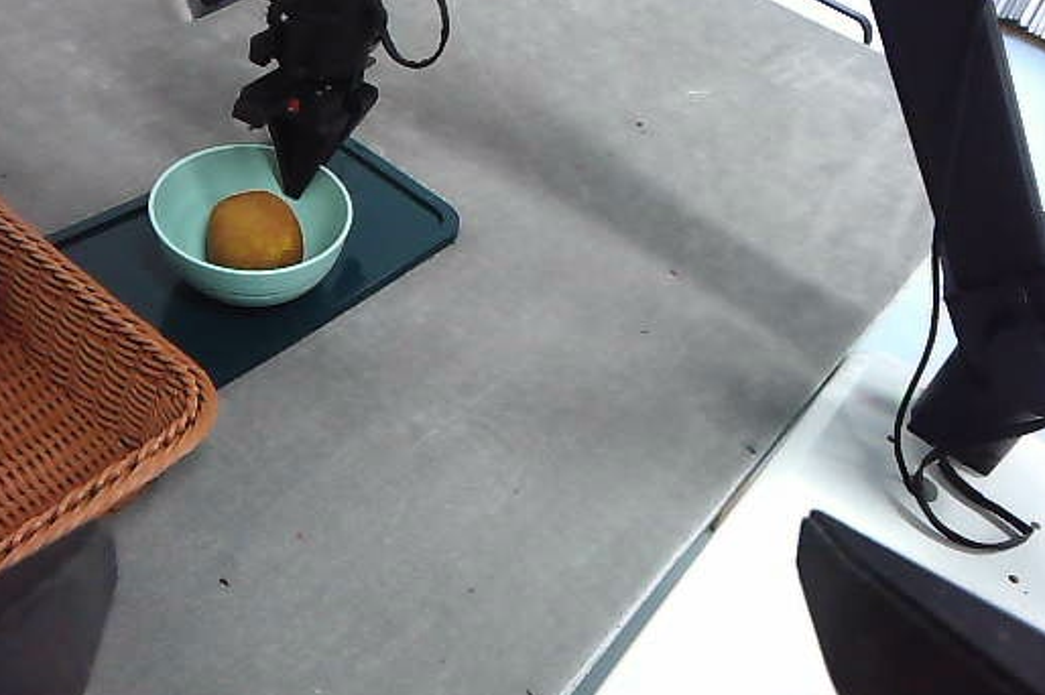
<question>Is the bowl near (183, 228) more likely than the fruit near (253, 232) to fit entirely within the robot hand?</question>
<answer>no</answer>
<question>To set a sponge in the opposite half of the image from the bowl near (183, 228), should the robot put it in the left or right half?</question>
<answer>right</answer>
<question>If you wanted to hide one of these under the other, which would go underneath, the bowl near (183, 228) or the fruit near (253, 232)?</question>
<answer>the fruit</answer>
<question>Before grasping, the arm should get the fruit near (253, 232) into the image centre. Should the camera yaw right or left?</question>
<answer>left</answer>
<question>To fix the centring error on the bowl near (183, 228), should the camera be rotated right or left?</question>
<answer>left</answer>
